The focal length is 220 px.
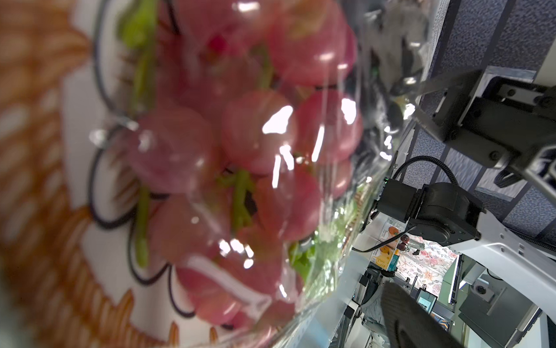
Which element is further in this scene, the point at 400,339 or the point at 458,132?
the point at 458,132

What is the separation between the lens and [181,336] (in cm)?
7.6

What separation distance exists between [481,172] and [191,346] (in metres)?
0.762

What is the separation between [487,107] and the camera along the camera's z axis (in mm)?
192

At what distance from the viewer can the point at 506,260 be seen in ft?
1.000

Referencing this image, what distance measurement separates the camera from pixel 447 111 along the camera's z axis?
0.666ft

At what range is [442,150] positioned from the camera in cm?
60.3

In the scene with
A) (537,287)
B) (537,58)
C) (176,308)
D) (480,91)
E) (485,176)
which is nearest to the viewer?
(176,308)

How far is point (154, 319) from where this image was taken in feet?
0.225

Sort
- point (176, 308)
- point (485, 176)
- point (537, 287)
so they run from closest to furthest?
point (176, 308) < point (537, 287) < point (485, 176)

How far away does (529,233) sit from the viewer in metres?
0.574

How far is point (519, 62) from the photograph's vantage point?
412 millimetres

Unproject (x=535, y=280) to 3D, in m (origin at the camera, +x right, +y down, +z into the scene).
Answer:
(0.360, 0.139, 0.296)

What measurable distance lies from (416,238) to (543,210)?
0.467m

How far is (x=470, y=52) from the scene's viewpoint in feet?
1.474

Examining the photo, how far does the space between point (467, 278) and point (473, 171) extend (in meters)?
0.376

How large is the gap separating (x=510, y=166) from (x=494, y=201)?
1.920ft

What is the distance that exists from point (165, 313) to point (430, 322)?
8.3 centimetres

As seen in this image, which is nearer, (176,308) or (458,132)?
(176,308)

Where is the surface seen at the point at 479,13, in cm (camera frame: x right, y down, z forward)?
(40.1, -30.0, 41.3)

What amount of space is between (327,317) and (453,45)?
618mm

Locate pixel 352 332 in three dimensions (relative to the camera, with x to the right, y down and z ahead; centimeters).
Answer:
(30.2, 59.6, 89.7)

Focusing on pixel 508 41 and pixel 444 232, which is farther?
pixel 508 41
